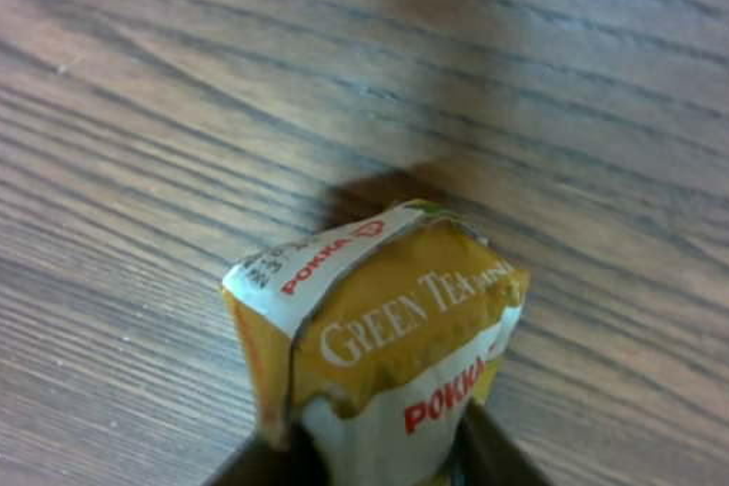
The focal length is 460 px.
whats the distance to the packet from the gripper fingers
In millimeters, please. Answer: 33 millimetres
